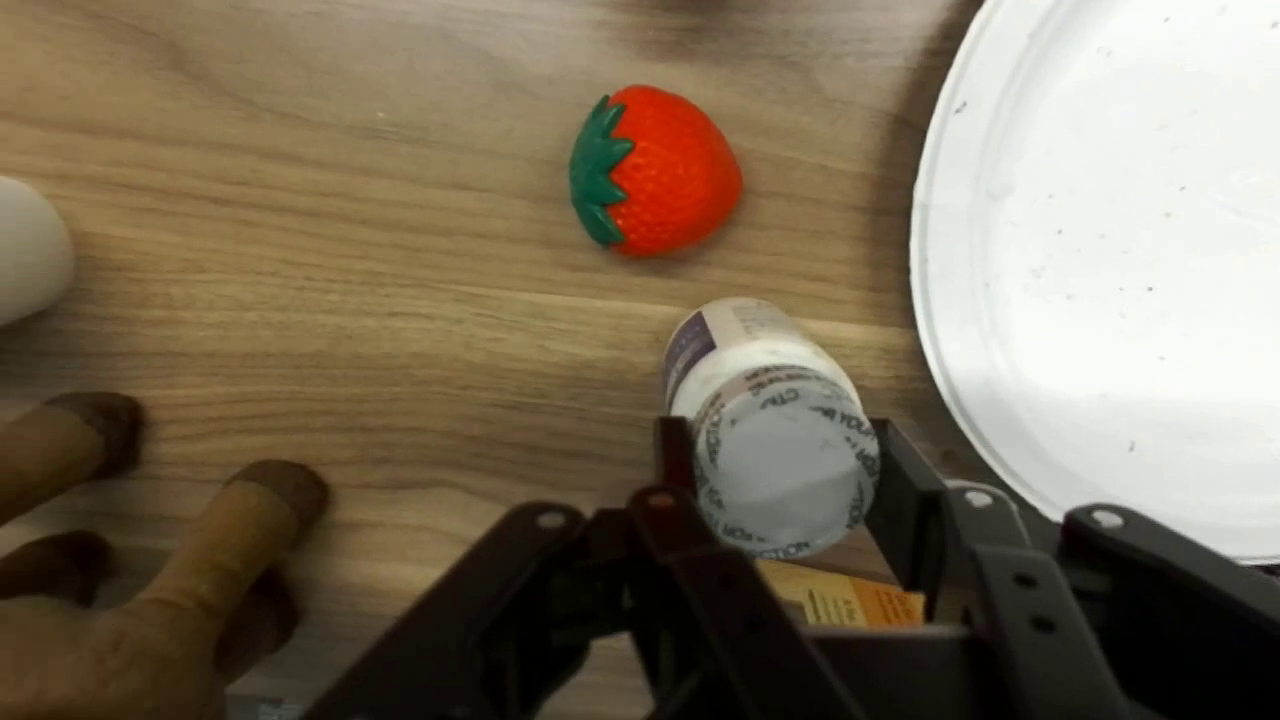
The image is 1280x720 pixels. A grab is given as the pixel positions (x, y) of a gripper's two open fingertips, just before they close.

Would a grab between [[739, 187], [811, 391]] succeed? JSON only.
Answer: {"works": false, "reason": "finger_hits_object"}

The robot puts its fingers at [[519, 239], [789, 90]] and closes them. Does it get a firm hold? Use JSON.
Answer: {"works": true}

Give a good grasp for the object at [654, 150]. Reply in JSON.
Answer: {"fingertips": [[616, 52], [685, 278]]}

